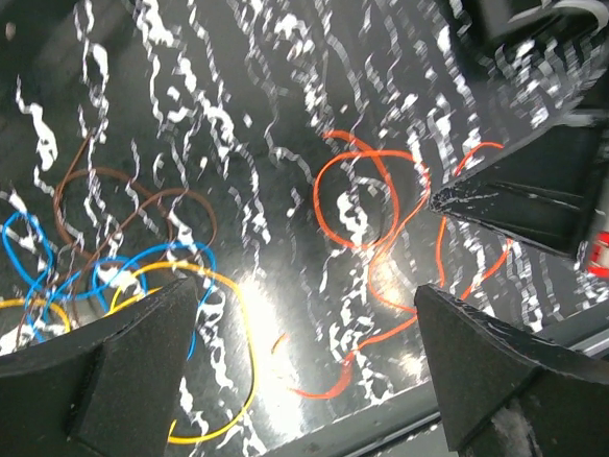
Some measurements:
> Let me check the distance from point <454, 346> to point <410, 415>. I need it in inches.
12.6
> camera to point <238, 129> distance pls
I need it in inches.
15.0
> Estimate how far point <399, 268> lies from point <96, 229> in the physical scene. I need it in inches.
11.0
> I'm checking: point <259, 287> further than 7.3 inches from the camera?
yes
